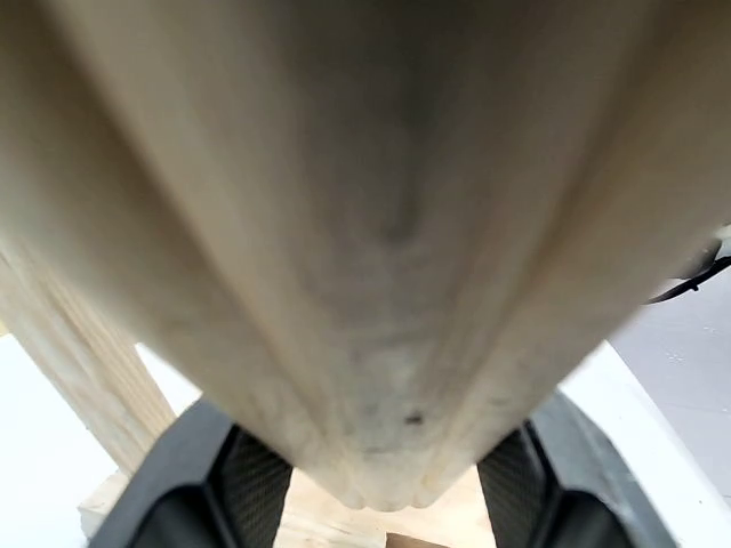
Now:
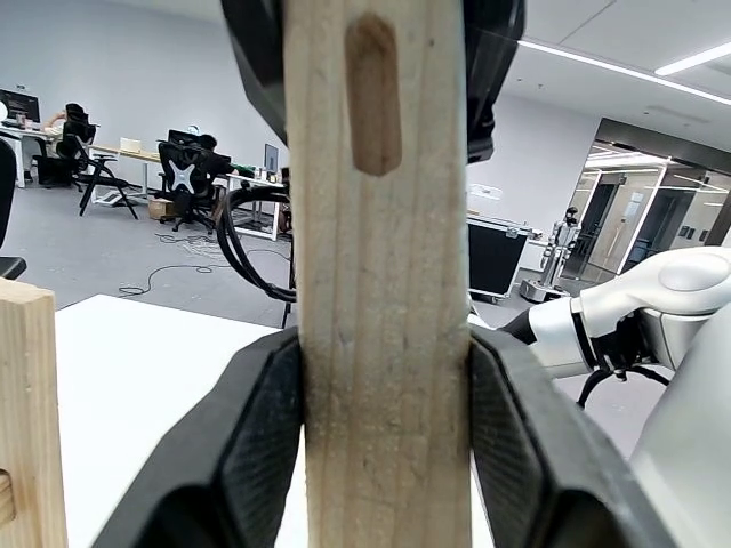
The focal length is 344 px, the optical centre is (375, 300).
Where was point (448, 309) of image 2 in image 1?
moved
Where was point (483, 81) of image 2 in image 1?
moved
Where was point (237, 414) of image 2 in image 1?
on the gripper
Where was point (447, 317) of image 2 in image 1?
moved
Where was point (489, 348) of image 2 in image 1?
on the gripper
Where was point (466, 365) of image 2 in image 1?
on the gripper
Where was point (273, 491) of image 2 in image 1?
on the gripper
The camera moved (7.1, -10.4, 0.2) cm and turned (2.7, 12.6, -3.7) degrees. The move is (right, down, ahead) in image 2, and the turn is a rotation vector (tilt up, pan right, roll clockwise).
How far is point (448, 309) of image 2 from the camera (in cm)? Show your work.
Same point in image 1: it moved, so can't triangulate
Depth ≈ 7.9 cm
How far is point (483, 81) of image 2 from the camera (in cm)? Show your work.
Same point in image 1: it moved, so can't triangulate
Depth ≈ 8.7 cm
